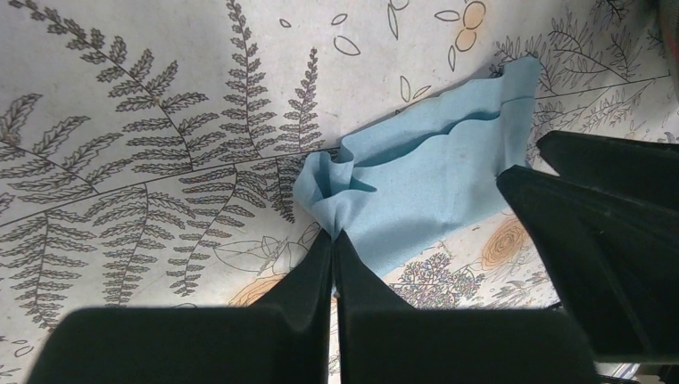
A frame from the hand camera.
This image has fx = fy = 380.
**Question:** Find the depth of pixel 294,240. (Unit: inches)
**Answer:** 5.7

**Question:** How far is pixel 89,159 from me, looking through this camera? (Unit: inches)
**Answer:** 3.8

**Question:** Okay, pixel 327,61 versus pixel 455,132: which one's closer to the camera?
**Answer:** pixel 327,61

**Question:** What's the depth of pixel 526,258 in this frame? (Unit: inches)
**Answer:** 10.1

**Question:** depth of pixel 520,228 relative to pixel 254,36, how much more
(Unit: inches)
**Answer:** 5.1

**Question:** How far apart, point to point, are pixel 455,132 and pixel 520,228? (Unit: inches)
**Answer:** 4.3

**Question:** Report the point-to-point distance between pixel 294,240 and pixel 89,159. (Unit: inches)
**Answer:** 2.9

